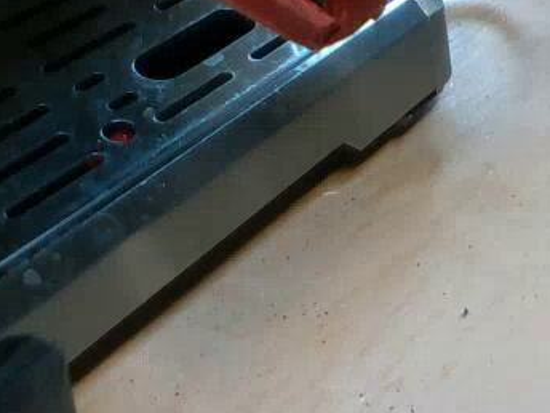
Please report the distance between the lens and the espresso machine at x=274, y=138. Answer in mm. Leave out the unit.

344

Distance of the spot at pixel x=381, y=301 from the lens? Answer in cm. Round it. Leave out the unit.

35

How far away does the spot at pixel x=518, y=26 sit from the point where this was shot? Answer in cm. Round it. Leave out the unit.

49

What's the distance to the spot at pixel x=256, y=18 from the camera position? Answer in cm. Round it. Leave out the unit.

16

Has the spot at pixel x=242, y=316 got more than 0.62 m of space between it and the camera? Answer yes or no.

no

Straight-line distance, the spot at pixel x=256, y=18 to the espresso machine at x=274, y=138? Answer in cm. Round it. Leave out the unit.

19

